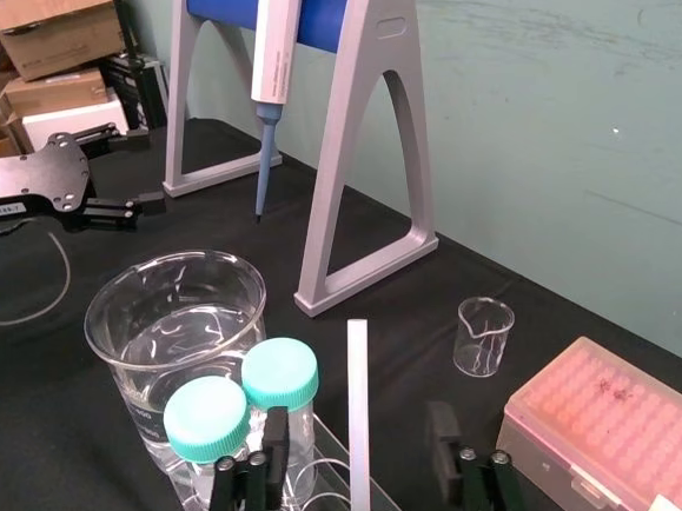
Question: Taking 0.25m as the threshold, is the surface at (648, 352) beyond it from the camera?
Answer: yes

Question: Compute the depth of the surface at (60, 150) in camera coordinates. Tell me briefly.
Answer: The estimated depth of the surface at (60, 150) from the camera is 0.364m.

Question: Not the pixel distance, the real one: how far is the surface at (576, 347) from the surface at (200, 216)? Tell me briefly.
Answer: Straight-line distance, the surface at (576, 347) to the surface at (200, 216): 0.414m.

